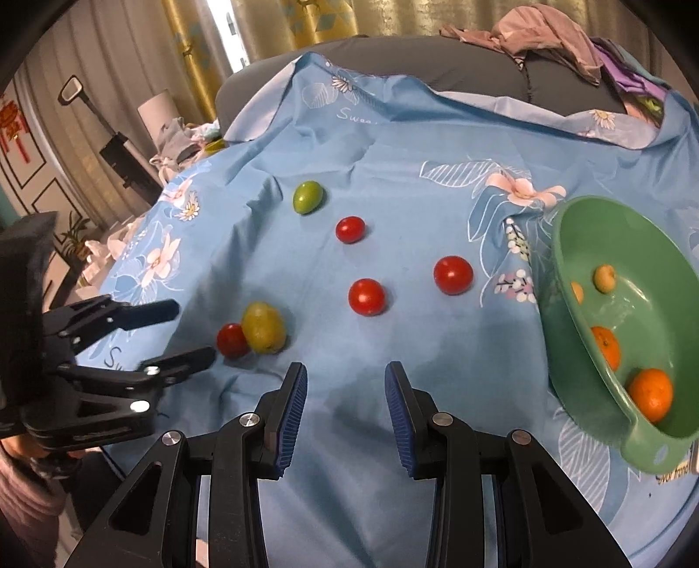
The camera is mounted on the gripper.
| farther item, the blue floral cloth near (393, 174) vs the green bowl near (567, 348) | blue floral cloth |
| the point at (371, 209) depth (centimeters) | 29 |
| the point at (376, 367) distance to camera (centimeters) | 18 |
| the green bowl near (567, 348) to the blue floral cloth near (393, 174) straight line (centimeters) | 26 |
| the point at (562, 165) distance from lens (centimeters) | 29 |
